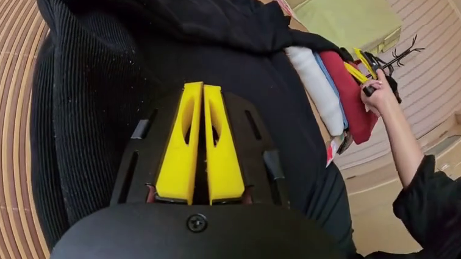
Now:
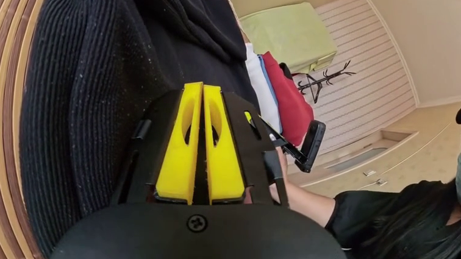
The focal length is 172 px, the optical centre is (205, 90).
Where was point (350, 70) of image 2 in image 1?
[419, 46]
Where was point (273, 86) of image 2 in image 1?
[331, 76]
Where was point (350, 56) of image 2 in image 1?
[416, 30]
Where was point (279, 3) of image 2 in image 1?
out of view
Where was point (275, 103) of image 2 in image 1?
[336, 94]
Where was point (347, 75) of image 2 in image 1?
[416, 52]
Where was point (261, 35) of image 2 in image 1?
[320, 21]
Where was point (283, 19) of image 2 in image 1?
[340, 0]
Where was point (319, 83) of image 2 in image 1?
[389, 65]
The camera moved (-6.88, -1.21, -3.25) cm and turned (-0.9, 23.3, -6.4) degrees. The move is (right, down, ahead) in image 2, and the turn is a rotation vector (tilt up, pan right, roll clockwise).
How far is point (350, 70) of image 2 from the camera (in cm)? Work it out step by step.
In image 1: (419, 46)
Lens distortion: too large to triangulate
Depth by eye ≈ 265.9 cm
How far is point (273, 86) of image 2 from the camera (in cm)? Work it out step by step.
In image 1: (331, 76)
Lens distortion: too large to triangulate
Depth by eye ≈ 74.5 cm
